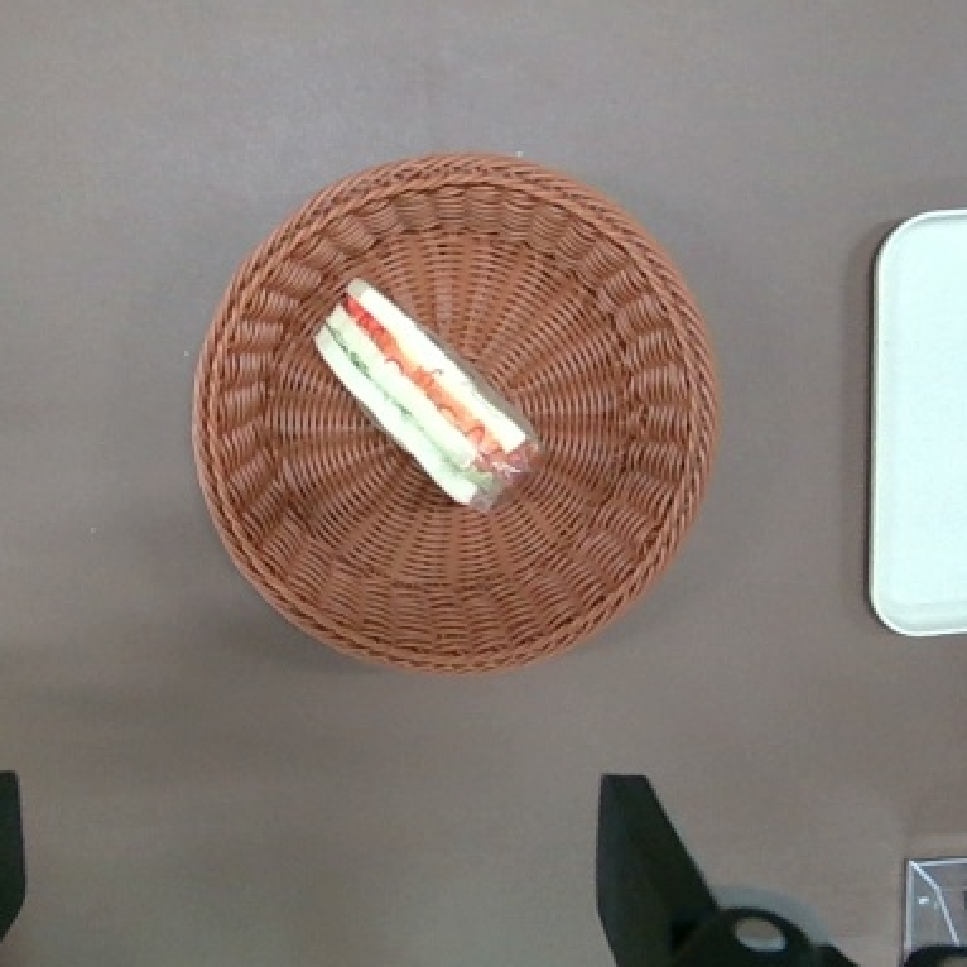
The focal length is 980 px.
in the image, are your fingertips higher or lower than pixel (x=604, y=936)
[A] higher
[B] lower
A

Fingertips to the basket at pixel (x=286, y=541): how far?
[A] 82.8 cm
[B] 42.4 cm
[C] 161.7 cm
B

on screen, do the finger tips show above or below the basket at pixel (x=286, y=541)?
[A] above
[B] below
B

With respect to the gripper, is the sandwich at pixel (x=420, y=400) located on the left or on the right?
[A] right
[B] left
A

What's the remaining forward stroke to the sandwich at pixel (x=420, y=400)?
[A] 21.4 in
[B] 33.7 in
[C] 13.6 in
C

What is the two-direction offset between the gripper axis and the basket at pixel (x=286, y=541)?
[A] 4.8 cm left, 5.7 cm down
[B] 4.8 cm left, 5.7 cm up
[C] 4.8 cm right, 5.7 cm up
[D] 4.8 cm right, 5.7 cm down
A

